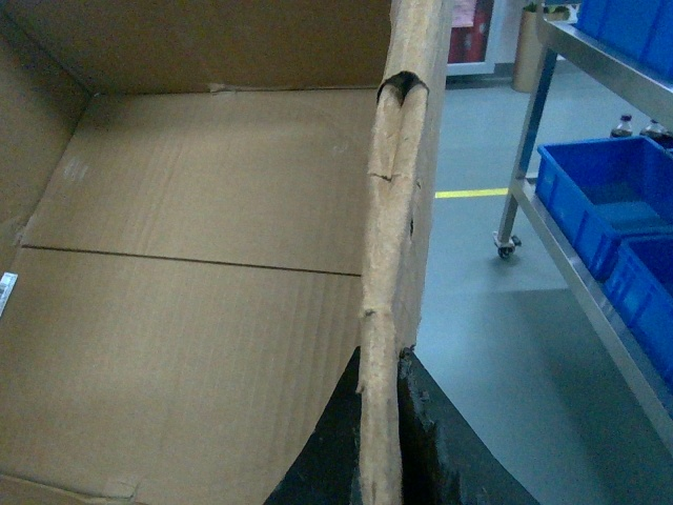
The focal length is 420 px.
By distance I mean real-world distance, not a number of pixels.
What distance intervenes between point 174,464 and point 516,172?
163.4 centimetres

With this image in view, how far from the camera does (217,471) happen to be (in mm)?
234

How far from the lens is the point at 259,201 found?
0.294m

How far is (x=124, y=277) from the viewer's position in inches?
11.44

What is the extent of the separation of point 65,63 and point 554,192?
1.403 metres

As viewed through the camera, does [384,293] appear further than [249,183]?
No

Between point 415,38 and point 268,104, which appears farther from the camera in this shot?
point 268,104

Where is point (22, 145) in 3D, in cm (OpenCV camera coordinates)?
(-23.4, -8.4, 30.8)

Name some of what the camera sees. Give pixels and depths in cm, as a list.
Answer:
- shelf (590,283): 117.0 cm

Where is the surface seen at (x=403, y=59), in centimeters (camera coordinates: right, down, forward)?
(1.2, -4.0, 8.4)

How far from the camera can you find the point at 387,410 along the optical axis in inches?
2.78

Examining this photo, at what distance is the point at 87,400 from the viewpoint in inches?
10.38

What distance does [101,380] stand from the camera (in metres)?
0.267

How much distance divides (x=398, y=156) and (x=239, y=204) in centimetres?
23.3

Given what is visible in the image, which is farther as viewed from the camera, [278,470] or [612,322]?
[612,322]

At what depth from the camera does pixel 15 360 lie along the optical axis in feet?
0.914

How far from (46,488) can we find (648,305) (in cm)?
115.1

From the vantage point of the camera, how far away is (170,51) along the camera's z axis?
12.10 inches
